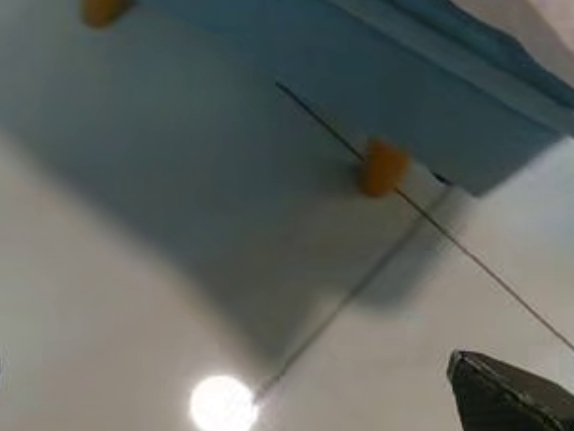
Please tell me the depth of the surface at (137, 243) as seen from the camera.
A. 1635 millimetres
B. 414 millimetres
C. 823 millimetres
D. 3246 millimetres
C. 823 millimetres
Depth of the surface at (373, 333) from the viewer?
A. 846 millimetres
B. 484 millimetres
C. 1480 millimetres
A. 846 millimetres
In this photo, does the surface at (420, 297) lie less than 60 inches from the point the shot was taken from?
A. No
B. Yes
B. Yes
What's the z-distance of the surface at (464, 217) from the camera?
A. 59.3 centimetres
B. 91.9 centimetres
B. 91.9 centimetres
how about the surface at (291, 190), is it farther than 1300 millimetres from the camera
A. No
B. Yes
A. No
